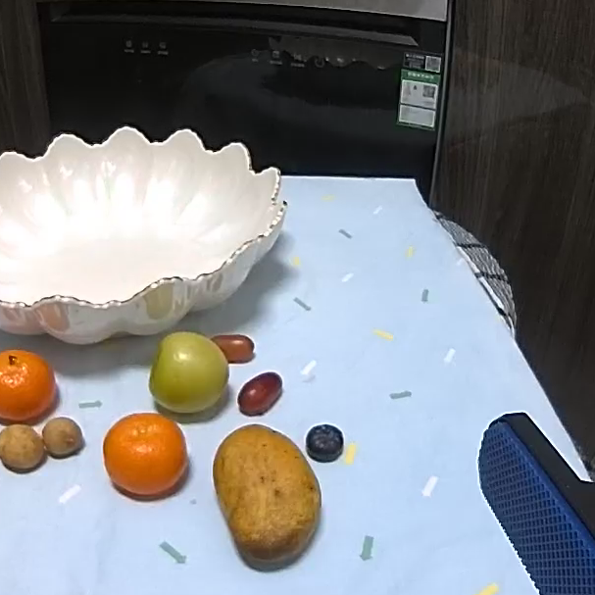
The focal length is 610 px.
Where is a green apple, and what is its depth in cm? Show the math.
Location: (190, 370)
Edges: (153, 364), (227, 383)
Size in pixels = sqrt((227 - 153)^2 + (383 - 364)^2) = 76 px
True size: about 4.4 cm
Depth = focal length * true size / size in pixels = 610 * 4.4 / 76 = 35.3 cm
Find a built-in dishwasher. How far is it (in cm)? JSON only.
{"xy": [316, 69], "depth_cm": 67.6}
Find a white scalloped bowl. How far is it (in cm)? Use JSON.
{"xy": [130, 232], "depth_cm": 54.3}
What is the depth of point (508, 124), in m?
0.596
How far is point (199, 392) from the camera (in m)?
0.337
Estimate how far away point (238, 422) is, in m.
0.347
